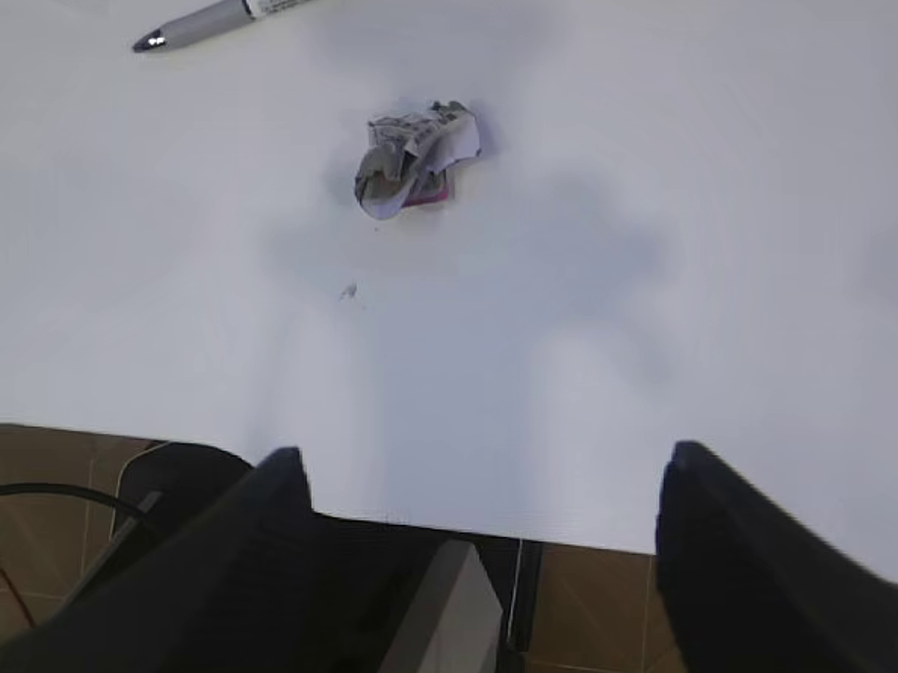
Gripper pointing at the paper ball @ <411, 158> with under 3.9 cm of offset from its axis? (yes/no) -> Yes.
To point the jaws dead-on at the grey pen @ <244, 9>, how much should they move horizontally and vertically in the gripper's own frame? -> 9.6 cm left, 5.8 cm up.
Please estimate how far the paper ball @ <411, 158> lies ahead of the gripper tips along its pointing axis. -> 19.3 cm.
